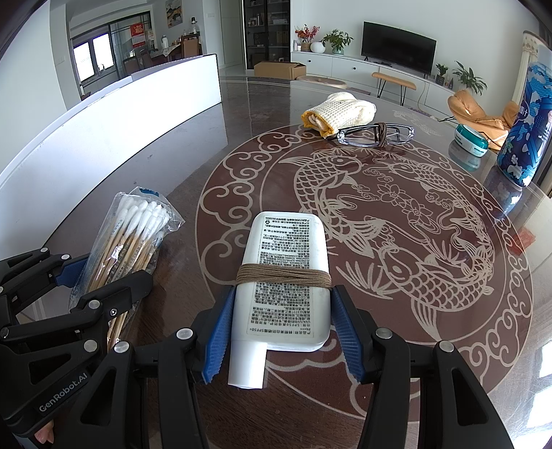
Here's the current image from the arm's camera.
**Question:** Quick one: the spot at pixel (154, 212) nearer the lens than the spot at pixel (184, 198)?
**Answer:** yes

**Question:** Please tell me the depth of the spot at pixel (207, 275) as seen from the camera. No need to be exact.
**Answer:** around 137 mm

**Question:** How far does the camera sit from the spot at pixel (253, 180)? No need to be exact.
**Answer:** around 199 mm

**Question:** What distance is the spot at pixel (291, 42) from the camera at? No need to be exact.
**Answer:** around 2223 mm

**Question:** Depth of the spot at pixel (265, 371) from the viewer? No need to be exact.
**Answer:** around 98 mm

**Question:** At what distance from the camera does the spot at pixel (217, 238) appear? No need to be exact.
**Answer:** around 156 mm

